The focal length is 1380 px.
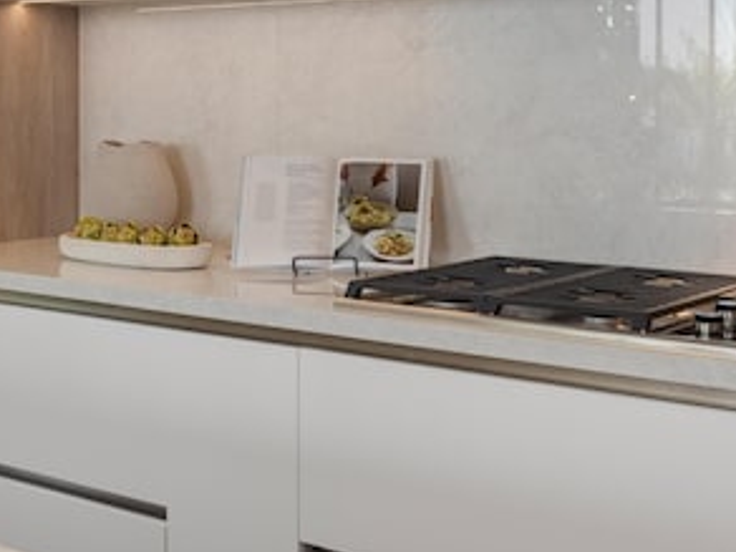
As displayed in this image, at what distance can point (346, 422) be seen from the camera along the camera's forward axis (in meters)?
2.32

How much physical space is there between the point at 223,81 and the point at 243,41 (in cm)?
12

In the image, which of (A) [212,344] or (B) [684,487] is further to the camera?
(A) [212,344]

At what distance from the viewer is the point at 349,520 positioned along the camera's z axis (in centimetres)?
233

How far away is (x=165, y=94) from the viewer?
11.2 feet

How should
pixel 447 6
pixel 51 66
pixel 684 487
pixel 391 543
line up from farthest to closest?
pixel 51 66 → pixel 447 6 → pixel 391 543 → pixel 684 487

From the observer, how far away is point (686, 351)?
1.93 metres

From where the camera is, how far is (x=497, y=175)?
112 inches

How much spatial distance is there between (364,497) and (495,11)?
42.0 inches

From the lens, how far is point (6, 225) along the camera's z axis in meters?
3.47

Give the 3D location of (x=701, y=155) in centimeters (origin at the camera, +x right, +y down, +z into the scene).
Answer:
(62, -23, 256)

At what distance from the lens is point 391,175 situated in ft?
9.51

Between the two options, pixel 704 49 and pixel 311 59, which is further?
pixel 311 59

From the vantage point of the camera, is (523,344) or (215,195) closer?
(523,344)

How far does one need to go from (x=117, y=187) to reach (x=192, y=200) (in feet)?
0.74

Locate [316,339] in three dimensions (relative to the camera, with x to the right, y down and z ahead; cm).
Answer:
(-9, 11, 238)

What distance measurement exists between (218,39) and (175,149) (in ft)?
1.00

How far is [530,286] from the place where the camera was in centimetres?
236

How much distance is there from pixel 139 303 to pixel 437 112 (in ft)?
2.50

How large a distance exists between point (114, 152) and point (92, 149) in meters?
0.38

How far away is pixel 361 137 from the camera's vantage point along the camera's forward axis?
3.04 m

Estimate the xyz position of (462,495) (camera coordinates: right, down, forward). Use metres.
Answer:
(0.15, 0.34, 2.18)

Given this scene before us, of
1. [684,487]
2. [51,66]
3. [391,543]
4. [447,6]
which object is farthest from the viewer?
[51,66]
